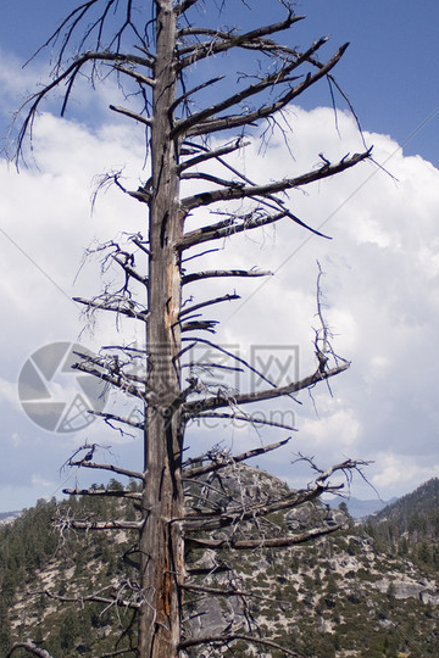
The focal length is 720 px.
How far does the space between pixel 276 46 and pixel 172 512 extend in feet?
13.5

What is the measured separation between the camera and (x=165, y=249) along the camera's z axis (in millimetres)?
6138

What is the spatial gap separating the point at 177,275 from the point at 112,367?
0.98 m

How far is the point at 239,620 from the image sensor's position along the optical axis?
546cm

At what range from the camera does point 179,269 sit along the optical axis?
6272mm

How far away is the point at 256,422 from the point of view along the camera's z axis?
19.2 feet

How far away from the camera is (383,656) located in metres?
2.83

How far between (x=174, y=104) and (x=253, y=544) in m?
3.95

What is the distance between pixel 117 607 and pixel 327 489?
6.13 ft

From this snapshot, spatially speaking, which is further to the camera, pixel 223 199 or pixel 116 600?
pixel 223 199

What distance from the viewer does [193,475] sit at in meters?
5.81

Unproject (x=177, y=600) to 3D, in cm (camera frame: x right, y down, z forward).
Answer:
(-34, 210, 534)

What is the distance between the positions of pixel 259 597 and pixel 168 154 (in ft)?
12.6

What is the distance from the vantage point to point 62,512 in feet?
20.1

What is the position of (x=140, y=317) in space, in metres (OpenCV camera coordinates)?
(-0.70, -0.08, 6.08)

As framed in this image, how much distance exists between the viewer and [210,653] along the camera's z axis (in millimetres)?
6181

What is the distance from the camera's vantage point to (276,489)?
21.0 ft

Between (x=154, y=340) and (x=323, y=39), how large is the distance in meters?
2.63

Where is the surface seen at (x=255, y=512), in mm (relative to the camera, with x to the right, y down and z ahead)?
(252, 1419, 5421)

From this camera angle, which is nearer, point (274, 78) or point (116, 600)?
point (116, 600)
